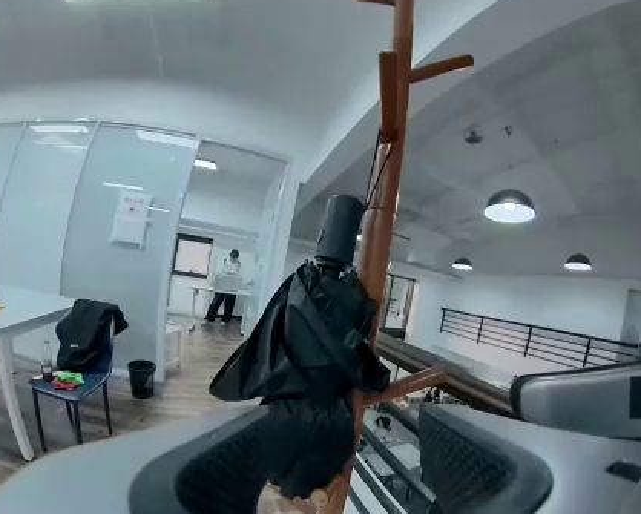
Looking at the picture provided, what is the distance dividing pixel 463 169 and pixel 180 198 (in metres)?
3.77

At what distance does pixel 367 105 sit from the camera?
1.38 metres

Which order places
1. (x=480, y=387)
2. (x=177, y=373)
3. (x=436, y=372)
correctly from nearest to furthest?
(x=436, y=372), (x=480, y=387), (x=177, y=373)

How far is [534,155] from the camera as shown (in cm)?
227.0

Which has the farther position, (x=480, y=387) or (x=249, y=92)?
(x=249, y=92)

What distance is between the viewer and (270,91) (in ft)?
8.15

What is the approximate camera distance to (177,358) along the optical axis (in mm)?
2589

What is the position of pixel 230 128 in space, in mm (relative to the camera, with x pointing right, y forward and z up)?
(-1006, 2438, 1442)

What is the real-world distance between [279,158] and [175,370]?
2820mm

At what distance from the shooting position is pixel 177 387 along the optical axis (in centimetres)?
209.2

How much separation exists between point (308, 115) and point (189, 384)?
339.2cm

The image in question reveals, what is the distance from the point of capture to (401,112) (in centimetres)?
23.3

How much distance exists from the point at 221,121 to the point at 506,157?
359.8cm

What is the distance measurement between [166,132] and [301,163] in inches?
60.27

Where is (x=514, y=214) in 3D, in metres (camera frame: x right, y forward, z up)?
(1.973, 1.936, 0.517)

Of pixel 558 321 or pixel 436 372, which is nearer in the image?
pixel 436 372

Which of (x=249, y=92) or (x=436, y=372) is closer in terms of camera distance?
(x=436, y=372)

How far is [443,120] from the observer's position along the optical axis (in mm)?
2423

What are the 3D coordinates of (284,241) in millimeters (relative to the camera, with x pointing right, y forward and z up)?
(-395, 2567, 171)

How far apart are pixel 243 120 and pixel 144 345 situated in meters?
2.63

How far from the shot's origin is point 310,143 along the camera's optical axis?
2.71m

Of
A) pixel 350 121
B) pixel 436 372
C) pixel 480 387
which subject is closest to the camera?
pixel 436 372

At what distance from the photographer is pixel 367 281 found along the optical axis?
224 mm
